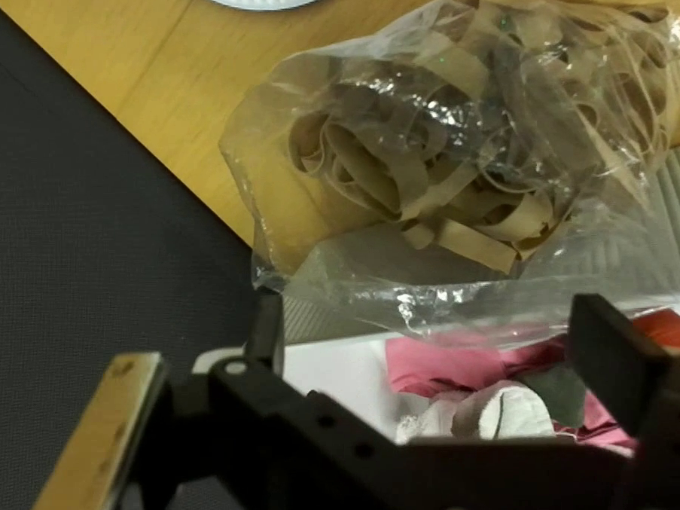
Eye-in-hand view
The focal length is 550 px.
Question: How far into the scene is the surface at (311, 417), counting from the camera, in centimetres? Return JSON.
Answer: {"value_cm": 9}

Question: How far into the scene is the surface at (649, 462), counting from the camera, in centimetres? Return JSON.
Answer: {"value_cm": 8}

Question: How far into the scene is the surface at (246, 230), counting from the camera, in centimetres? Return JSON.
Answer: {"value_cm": 55}

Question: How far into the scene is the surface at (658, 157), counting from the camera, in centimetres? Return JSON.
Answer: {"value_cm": 26}

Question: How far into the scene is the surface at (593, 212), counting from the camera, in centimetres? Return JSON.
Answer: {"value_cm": 21}

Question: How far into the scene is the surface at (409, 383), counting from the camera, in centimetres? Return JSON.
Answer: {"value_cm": 54}

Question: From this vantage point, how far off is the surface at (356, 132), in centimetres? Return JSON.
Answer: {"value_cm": 21}

